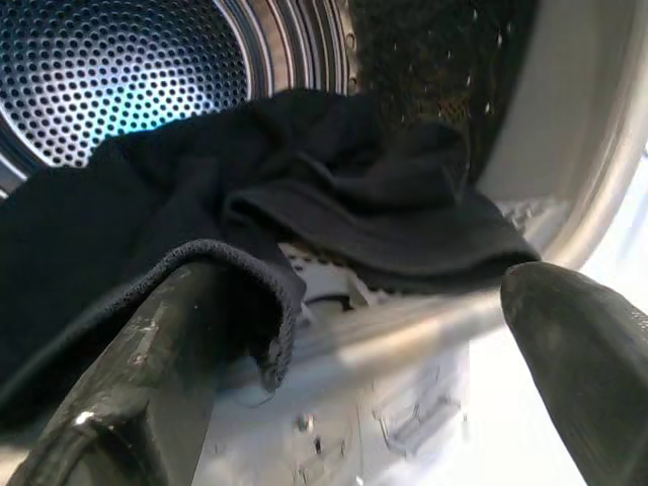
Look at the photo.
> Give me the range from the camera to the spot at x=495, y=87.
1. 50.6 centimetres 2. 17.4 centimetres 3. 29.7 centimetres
3
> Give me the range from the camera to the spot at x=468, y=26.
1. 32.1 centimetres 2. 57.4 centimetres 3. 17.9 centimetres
1
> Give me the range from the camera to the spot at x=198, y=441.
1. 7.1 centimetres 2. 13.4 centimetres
1
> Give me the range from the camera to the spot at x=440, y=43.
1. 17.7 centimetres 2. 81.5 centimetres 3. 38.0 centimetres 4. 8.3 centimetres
3
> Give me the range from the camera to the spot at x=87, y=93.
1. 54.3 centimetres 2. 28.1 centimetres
1
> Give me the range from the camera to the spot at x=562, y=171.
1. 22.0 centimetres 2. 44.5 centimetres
1
